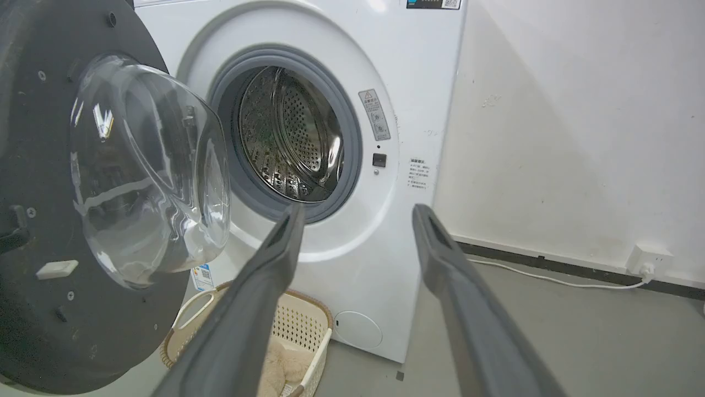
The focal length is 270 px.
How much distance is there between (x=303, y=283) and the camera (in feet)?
1.951

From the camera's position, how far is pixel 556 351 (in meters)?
0.648

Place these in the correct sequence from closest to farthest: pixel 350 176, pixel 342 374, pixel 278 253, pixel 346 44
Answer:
pixel 278 253 → pixel 346 44 → pixel 350 176 → pixel 342 374

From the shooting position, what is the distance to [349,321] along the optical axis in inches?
23.37

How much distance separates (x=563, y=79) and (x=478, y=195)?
398mm

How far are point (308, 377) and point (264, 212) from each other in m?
0.324

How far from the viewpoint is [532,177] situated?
32.96 inches

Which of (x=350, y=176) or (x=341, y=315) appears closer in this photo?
(x=350, y=176)

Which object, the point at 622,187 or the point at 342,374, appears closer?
the point at 342,374

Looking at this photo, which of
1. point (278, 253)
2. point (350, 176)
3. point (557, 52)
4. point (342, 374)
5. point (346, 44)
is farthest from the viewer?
point (557, 52)

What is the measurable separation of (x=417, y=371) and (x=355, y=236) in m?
0.363

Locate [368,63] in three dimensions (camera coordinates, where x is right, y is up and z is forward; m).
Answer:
(0.024, 0.193, 0.393)

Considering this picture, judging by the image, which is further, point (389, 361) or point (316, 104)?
point (316, 104)

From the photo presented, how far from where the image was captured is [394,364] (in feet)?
2.029

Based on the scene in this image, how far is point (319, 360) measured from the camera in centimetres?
47.0

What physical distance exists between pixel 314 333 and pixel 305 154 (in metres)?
0.543

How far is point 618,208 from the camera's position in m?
0.785

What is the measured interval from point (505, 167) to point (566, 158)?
16.3 cm

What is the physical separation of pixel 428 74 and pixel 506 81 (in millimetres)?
557

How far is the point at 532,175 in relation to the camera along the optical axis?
32.87 inches

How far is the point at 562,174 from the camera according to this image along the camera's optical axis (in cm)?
80.5

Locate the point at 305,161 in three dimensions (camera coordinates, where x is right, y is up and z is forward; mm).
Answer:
(-155, 116, 912)

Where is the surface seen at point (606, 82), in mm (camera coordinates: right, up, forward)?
(677, 299, 690)
